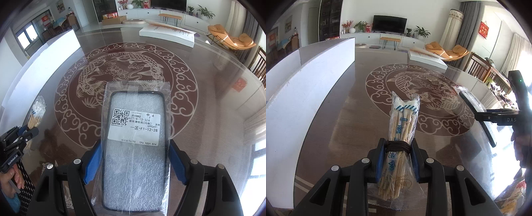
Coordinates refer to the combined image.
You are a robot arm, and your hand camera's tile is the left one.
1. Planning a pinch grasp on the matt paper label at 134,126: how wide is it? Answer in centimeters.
Approximately 3.4 centimeters.
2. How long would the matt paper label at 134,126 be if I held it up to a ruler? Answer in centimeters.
around 5.2 centimeters
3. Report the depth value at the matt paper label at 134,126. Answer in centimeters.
It's 10.4 centimeters away.
